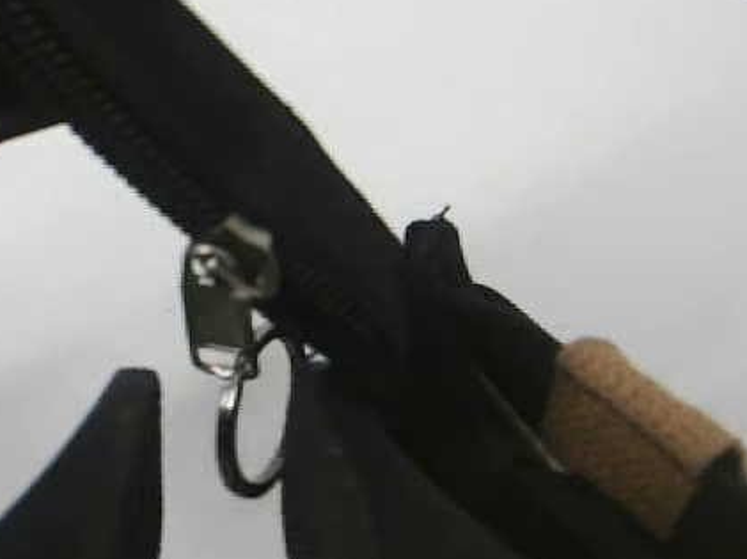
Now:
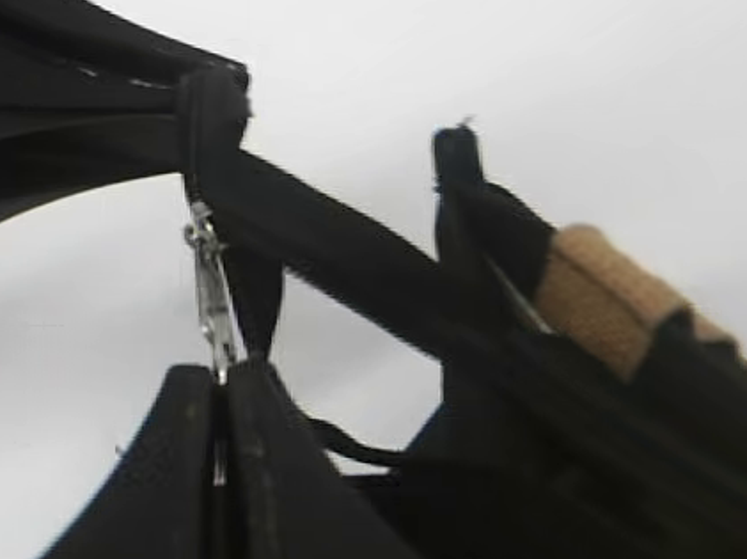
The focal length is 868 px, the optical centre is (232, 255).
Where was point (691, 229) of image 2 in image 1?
[696, 328]
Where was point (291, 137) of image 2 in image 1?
hidden
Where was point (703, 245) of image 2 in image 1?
[711, 346]
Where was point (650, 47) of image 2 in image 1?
[637, 132]
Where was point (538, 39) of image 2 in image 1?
[518, 125]
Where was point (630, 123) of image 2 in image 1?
[621, 212]
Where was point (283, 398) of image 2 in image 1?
on the gripper
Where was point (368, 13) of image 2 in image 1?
[339, 100]
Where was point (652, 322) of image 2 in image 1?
[693, 465]
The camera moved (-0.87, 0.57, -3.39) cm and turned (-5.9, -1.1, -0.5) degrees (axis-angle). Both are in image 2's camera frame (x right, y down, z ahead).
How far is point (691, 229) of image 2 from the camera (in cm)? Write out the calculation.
Same point in image 1: (696, 328)
Lens distortion: small
Corrected for the turn = (696, 328) rotated by (5.9, 1.1, 0.5) degrees = (716, 243)
Disparity in x = 716 − 691 = 25 px
Pixels from centre = 716 − 232 = 484 px
Depth = (focal length × move right − pixels from centre × move ahead) / disparity = (868 × (-0.87) − 484 × (-3.39)) / 25 = (-755.16 − (-1640.76)) / 25 = 885.6 / 25 = 35.4 cm
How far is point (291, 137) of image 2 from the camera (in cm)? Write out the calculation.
Same point in image 1: hidden, so can't triangulate
Estimated depth ≈ 44.7 cm
